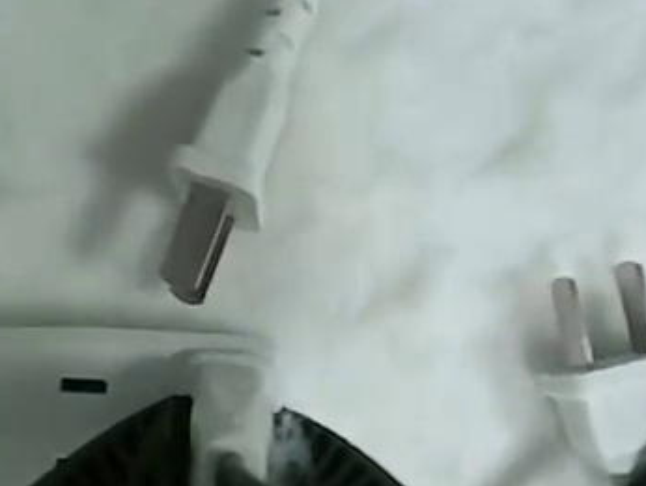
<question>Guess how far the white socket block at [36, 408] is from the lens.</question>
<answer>Approximately 0.136 meters</answer>
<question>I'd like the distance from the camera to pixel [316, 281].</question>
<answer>Approximately 0.151 meters</answer>
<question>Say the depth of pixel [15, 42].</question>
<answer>Approximately 0.147 meters</answer>
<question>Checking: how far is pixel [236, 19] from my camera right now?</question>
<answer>Approximately 0.150 meters</answer>
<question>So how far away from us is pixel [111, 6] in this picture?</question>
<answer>Approximately 0.149 meters</answer>
